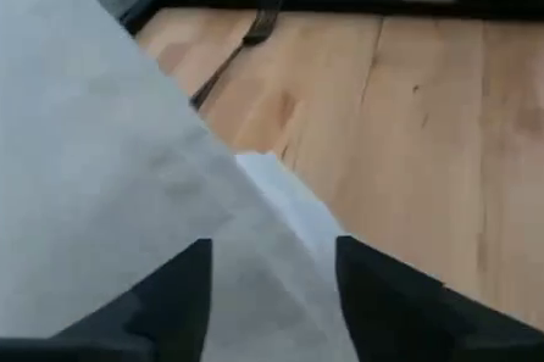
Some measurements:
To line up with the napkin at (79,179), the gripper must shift left.
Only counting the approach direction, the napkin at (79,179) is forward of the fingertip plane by 0.017 metres.
